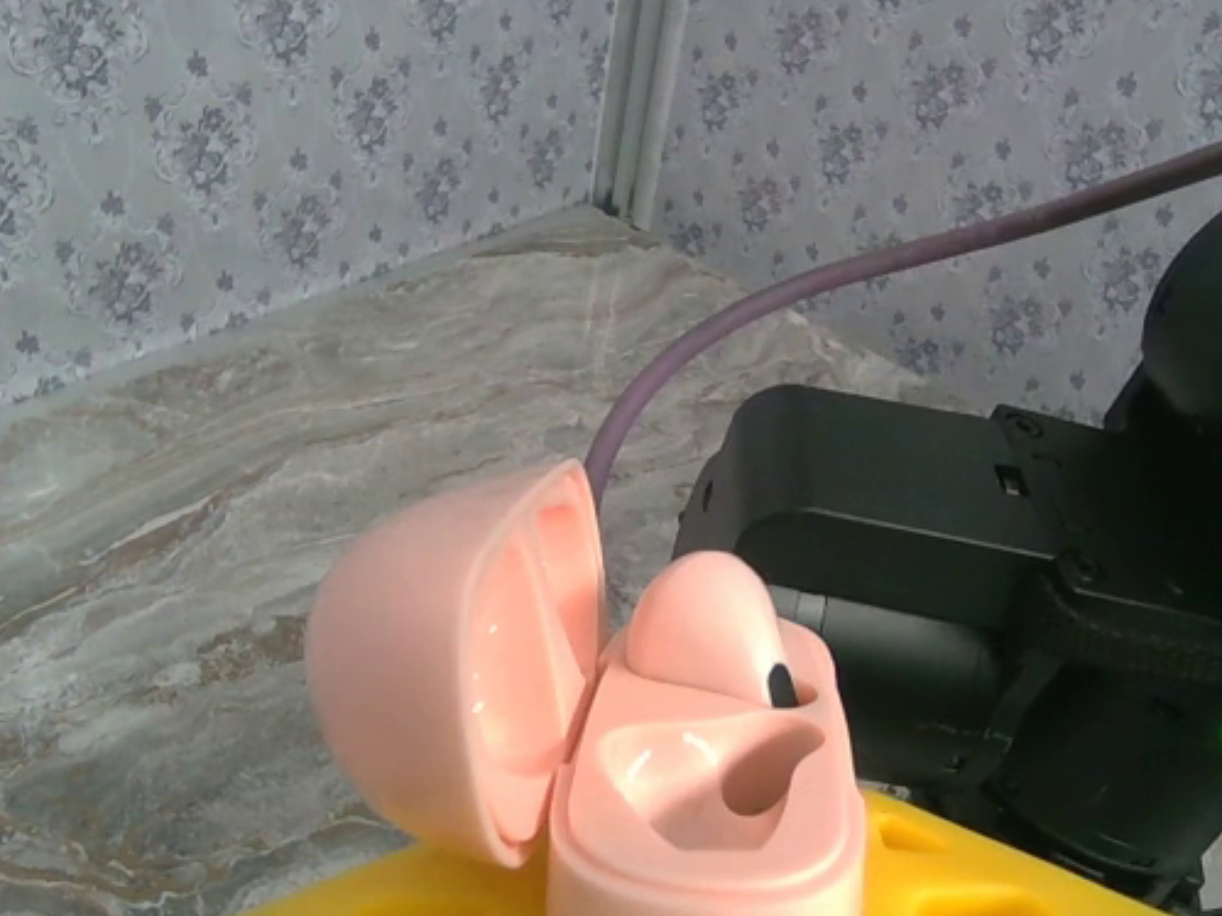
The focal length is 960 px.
Since the earbud seen at (704, 633) won't move, the lid seen at (454, 640) must go to the right in the image to meet it.
Measured along the camera's axes, the move that sends the pink case seen at (473, 701) to where the lid seen at (454, 640) is comes to 1 mm to the left, 4 mm up and 1 mm back.
